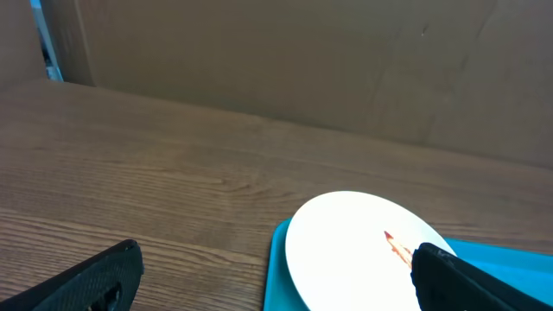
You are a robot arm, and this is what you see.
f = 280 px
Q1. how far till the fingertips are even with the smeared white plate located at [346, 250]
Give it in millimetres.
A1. Approximately 162 mm

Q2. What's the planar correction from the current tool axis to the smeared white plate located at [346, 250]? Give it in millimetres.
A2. Right: 77 mm, down: 159 mm

